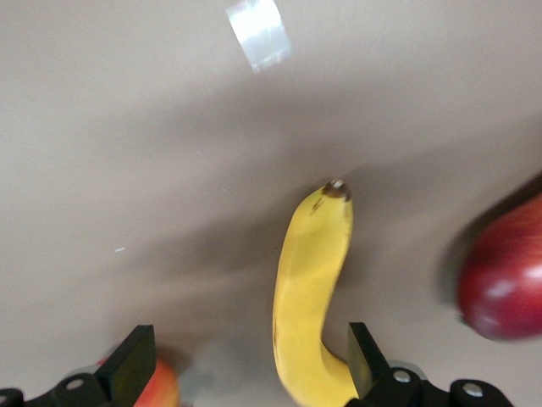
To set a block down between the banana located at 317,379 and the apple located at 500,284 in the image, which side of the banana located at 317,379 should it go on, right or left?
right
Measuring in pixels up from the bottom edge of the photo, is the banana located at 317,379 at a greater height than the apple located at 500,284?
no
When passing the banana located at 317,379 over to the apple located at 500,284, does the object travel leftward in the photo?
no
